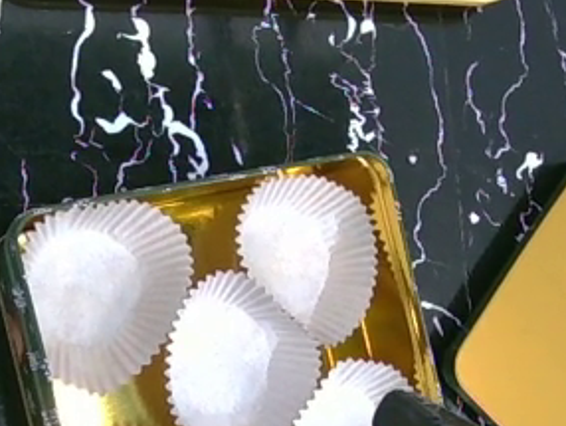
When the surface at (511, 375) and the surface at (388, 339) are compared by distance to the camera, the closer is the surface at (388, 339).
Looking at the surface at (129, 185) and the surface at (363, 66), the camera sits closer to the surface at (129, 185).
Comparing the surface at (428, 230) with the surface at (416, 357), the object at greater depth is the surface at (428, 230).
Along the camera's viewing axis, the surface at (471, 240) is 43.8cm out.
